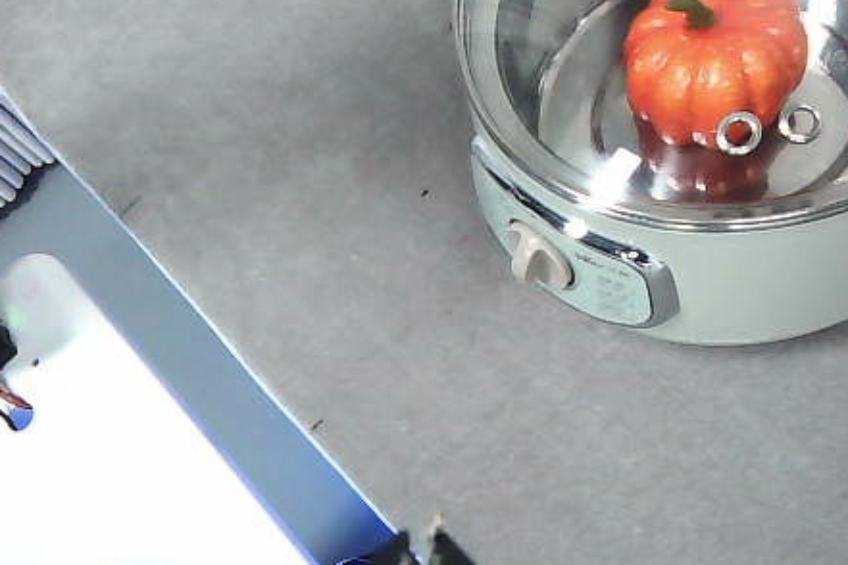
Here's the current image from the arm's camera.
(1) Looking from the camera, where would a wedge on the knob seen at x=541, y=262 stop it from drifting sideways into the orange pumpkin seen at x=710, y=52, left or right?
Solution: right
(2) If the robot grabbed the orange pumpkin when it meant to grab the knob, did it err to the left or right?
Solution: right
